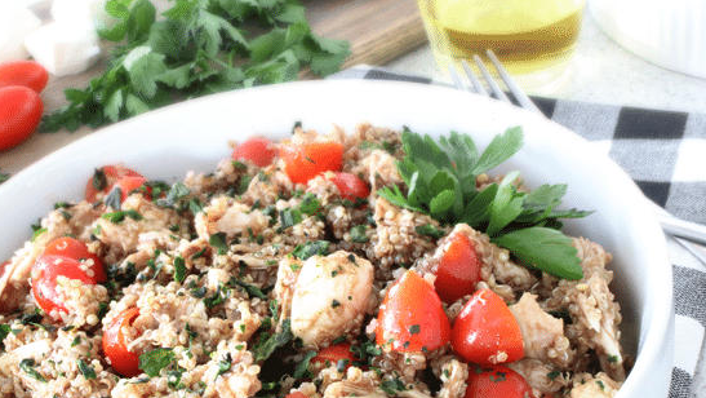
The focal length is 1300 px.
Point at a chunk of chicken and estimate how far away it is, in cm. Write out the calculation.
Position in the image: (331, 297)
Endpoints: (303, 344), (355, 256)
Apparent size = √((355 − 303)² + (344 − 256)²) = 102 px
Real size ≈ 2.8 cm
Depth = focal length × real size ÷ apparent size = 1300 × 2.8 ÷ 102 = 35.7 cm
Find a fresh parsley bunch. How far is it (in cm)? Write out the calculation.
Position in the image: (195, 45)
Endpoints: (43, 120), (345, 40)
Apparent size = √((345 − 43)² + (120 − 40)²) = 312 px
Real size ≈ 14.1 cm
Depth = focal length × real size ÷ apparent size = 1300 × 14.1 ÷ 312 = 58.8 cm
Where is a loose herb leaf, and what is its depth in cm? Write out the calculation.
Position in the image: (487, 204)
Endpoints: (402, 142), (577, 253)
Apparent size = √((577 − 402)² + (253 − 142)²) = 207 px
Real size ≈ 6.3 cm
Depth = focal length × real size ÷ apparent size = 1300 × 6.3 ÷ 207 = 39.6 cm
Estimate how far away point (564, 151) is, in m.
0.400
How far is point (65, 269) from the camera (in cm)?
39.0
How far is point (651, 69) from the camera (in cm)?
57.3
